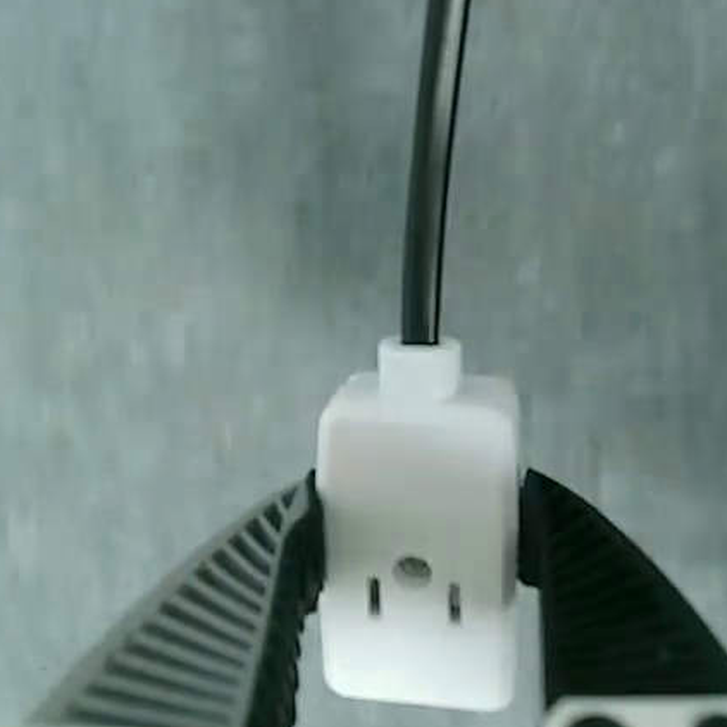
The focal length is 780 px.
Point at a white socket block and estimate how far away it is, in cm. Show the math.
Position in the image: (419, 453)
Edge pixels: (417, 347), (417, 703)
Size in the image = 703 − 347 = 356 px
Physical size ≈ 5.6 cm
Depth = focal length × physical size ÷ size in the image = 780 × 5.6 ÷ 356 = 12.3 cm
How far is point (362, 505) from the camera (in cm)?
11.7
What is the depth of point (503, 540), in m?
0.114
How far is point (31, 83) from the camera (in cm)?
20.1
